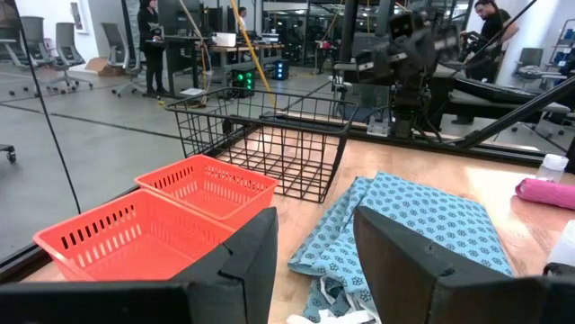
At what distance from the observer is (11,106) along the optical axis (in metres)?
3.680

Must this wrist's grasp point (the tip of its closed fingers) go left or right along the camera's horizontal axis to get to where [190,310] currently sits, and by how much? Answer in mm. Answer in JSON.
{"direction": "left", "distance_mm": 22}

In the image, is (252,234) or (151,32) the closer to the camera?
(252,234)

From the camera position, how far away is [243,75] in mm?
4492

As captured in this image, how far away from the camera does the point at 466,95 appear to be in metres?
1.101

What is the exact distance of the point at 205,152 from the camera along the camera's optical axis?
574 millimetres

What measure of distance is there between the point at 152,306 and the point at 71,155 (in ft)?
10.436

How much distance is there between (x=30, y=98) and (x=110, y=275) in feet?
16.171

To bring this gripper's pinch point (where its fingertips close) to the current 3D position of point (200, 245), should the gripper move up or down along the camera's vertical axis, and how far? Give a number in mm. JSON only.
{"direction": "down", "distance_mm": 70}

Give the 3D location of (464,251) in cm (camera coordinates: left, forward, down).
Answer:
(-19.7, 32.7, 9.8)

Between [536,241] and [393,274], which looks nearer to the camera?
[393,274]

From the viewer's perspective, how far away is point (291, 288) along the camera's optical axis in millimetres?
303

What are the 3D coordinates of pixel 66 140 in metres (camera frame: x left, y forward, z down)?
(2.224, 2.860, -0.239)

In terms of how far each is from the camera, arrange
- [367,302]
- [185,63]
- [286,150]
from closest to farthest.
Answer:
[367,302] → [286,150] → [185,63]

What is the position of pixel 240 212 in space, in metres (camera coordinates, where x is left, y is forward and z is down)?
(0.057, 0.334, 0.055)

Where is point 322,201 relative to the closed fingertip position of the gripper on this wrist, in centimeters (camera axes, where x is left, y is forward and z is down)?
(-4.1, 35.7, 3.9)

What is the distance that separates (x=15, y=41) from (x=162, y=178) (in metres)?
4.836

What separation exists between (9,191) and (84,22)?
3439 mm

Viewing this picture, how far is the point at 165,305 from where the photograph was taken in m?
0.035

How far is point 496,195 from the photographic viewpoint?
0.523 metres

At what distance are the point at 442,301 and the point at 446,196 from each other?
415 mm

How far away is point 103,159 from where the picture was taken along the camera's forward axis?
2.526 m

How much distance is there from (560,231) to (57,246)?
0.641 m

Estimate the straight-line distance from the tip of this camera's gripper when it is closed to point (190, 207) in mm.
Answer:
241

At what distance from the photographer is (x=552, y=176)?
553 millimetres

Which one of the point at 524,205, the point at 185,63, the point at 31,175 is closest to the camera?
the point at 524,205

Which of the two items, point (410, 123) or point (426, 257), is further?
point (410, 123)
